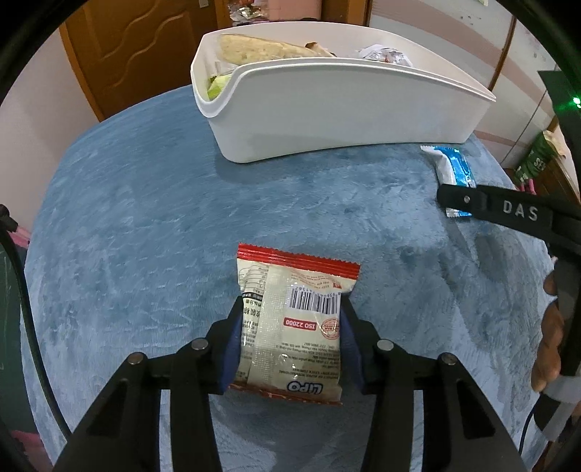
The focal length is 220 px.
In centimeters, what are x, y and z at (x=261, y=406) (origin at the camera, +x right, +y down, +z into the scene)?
(-1.5, 8.8, 9.8)

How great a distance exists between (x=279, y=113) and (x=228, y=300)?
0.404 feet

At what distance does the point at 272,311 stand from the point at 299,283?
0.019 m

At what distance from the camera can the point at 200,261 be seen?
0.441 ft

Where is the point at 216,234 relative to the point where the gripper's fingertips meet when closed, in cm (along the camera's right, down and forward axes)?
(-4.8, -4.2, 1.3)

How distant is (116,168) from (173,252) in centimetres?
15.2

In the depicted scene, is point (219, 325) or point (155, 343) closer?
point (219, 325)

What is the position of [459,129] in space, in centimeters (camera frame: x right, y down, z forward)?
(19.2, -13.1, 17.0)

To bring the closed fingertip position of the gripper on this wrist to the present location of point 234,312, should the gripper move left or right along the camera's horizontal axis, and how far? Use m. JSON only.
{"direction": "left", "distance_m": 0.025}

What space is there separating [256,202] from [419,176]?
0.469ft

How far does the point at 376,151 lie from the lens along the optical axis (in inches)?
7.06

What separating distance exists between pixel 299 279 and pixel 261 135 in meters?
0.104

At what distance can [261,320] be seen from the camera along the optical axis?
0.097 m

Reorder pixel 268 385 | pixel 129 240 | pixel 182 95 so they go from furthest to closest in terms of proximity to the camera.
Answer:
pixel 182 95
pixel 129 240
pixel 268 385

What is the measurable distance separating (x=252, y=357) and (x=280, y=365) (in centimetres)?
1.3

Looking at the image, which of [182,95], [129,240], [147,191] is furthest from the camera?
[182,95]

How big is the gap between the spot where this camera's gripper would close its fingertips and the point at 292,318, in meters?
0.031

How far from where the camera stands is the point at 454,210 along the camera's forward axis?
0.141 meters

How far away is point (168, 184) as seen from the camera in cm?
16.5

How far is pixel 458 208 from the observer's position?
0.131 m

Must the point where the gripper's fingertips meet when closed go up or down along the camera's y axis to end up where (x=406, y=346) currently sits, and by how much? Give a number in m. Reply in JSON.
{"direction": "down", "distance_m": 0.025}

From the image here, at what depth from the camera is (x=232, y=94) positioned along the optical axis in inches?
4.15

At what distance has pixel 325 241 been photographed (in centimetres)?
14.0

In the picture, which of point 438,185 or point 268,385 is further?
point 438,185

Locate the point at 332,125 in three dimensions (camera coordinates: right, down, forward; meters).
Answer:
(0.033, -0.091, 0.150)

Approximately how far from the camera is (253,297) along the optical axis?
10.3 cm

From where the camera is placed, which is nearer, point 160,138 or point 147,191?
point 147,191
